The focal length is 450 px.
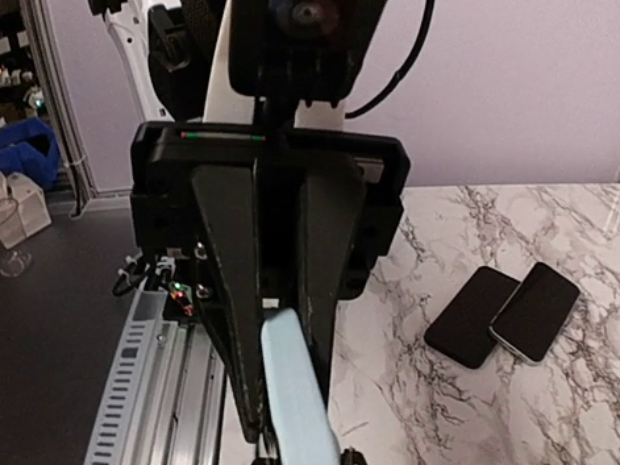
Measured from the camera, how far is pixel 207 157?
0.138 metres

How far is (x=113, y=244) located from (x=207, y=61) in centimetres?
45.9

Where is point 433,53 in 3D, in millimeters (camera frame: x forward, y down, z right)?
(638, -272, 188)

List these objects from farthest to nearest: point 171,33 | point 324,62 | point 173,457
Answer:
point 173,457, point 171,33, point 324,62

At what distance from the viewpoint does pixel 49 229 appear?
66.4 cm

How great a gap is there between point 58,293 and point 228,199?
1.707 feet

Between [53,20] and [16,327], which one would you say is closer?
[16,327]

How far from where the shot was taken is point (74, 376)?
432 mm

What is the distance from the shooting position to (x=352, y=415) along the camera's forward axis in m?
0.394

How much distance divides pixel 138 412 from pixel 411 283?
1.110 feet

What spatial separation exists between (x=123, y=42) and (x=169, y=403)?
36.9cm

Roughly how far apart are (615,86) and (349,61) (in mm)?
807

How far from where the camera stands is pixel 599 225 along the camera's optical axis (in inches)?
24.25

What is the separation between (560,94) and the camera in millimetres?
679

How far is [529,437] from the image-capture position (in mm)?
356

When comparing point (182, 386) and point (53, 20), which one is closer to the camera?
point (182, 386)

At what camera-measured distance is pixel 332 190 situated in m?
0.141

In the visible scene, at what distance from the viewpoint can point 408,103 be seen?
685 mm

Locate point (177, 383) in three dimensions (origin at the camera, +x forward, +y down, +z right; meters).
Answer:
(0.428, 0.152, -0.134)

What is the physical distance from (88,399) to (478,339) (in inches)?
16.24

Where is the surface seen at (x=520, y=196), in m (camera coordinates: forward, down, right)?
(0.684, -0.059, 0.342)

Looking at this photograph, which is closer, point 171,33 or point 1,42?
point 171,33

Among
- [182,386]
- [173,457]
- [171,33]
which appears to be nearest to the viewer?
[171,33]
